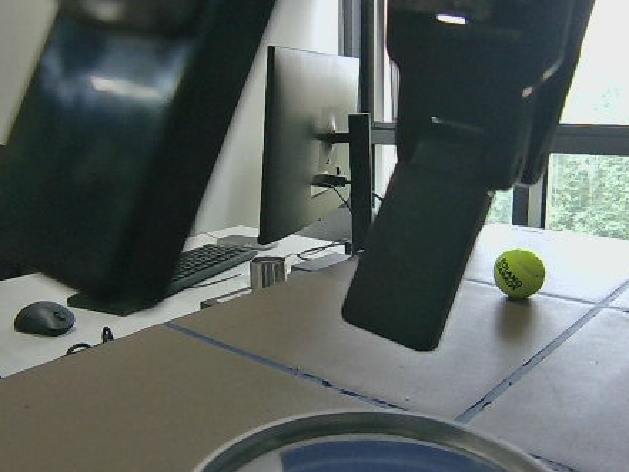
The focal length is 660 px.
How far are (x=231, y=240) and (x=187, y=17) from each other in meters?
1.515

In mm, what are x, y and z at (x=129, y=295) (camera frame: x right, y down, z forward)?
(-39, 13, 141)

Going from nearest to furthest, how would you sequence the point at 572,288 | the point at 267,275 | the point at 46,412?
the point at 46,412
the point at 572,288
the point at 267,275

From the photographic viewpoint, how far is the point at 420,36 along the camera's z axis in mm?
209

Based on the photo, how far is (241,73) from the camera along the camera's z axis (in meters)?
0.146

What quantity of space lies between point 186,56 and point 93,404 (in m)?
0.555

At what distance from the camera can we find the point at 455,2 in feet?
0.579

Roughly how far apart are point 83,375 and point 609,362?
54.5 centimetres

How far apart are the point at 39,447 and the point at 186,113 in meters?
0.500

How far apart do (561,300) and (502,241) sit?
33.5cm

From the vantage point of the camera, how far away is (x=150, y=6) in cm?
12.6

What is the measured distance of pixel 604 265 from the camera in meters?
1.066

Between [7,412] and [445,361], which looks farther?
[445,361]

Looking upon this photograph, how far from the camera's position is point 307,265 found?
1.341 meters

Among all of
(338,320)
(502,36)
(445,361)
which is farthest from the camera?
(338,320)

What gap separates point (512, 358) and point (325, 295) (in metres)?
0.294

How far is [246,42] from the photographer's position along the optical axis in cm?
14.2

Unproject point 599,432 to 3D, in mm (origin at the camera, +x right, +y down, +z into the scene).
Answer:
(237, 164, 559)

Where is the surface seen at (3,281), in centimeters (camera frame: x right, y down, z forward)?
(-63.7, 9.3, 135.2)

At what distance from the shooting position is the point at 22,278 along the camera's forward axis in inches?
54.07

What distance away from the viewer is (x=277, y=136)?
1051mm

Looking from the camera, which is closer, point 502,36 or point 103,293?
point 103,293

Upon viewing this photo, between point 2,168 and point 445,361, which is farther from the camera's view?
point 445,361
